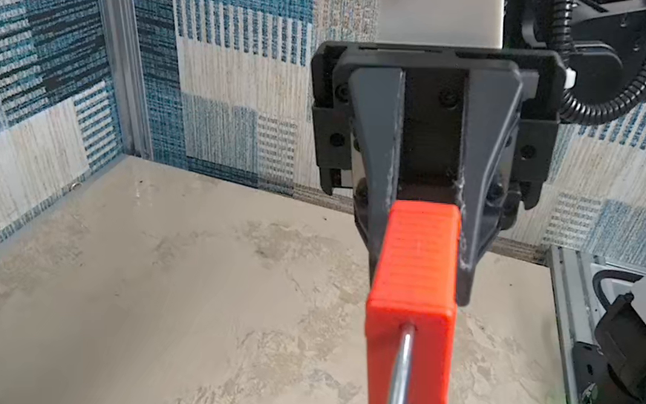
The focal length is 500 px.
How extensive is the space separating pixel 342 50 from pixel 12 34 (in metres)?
0.62

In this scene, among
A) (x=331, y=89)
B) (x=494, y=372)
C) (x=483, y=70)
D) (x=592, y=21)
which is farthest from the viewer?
(x=494, y=372)

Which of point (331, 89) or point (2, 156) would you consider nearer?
point (331, 89)

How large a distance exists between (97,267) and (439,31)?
0.58 m

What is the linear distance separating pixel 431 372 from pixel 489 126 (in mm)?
86

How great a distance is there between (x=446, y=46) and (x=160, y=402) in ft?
1.46

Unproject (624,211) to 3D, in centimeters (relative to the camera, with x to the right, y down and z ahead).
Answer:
(46.8, 1.3, 72.0)

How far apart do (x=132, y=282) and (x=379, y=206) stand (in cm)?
55.3

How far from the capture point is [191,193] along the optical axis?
810 mm

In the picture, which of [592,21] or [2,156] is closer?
[592,21]

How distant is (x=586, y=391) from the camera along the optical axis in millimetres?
532

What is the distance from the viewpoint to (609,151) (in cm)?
68.4

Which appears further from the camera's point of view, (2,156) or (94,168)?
(94,168)

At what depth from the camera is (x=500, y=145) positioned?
162 mm

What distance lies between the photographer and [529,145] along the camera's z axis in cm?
20.0

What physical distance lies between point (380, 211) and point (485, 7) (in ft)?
0.28

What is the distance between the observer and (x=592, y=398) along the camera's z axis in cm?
51.3

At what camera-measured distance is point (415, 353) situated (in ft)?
0.37

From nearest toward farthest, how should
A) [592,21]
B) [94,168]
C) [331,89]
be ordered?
1. [331,89]
2. [592,21]
3. [94,168]

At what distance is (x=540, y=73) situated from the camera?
195mm

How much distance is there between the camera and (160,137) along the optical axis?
93.0 cm

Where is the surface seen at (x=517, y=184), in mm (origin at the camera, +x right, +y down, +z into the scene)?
(84, -7, 209)

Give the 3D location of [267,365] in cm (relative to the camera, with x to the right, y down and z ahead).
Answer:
(-5.9, 17.0, 55.5)
